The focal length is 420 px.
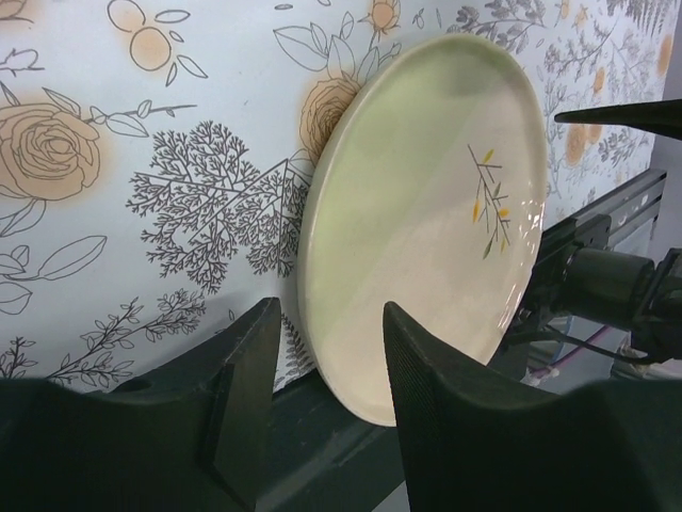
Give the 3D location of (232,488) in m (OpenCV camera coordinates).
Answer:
(-0.020, 0.046, 0.083)

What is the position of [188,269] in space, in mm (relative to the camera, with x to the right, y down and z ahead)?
(-51, 3, 148)

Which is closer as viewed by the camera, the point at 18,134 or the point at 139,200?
the point at 18,134

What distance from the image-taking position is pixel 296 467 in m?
0.21

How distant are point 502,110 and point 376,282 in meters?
0.13

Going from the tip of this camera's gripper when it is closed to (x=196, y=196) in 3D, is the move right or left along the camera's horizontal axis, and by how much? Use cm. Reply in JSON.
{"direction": "left", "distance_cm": 4.6}

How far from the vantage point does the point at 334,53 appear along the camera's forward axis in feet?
0.55

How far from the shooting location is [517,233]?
0.952 feet

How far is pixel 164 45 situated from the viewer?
12.6cm

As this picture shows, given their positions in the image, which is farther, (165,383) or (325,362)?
(325,362)

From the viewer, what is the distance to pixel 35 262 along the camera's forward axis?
11.7 centimetres

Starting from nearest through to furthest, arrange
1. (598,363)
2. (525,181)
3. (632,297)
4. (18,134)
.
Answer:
(18,134) → (525,181) → (632,297) → (598,363)

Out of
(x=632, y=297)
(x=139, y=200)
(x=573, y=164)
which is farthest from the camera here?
(x=573, y=164)

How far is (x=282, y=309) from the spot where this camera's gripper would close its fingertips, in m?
0.04

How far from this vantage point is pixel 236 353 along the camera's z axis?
0.09 metres

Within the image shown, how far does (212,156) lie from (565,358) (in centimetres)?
43.0

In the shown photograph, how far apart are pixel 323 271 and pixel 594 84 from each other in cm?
30.6

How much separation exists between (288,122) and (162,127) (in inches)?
1.90

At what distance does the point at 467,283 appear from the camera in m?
0.27

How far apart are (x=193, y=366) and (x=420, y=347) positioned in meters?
0.05

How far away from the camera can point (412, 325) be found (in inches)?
4.56

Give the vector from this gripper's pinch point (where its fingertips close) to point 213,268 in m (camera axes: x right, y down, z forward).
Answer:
(-0.042, -0.015, 0.005)

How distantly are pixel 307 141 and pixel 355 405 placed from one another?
128 mm

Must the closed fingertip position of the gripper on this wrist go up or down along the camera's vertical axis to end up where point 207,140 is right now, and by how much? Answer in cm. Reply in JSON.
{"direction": "up", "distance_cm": 5.9}

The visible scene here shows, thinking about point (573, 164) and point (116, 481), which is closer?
point (116, 481)

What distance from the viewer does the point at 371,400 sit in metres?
0.22

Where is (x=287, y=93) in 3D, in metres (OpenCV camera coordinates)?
(-0.017, -0.063, 0.157)
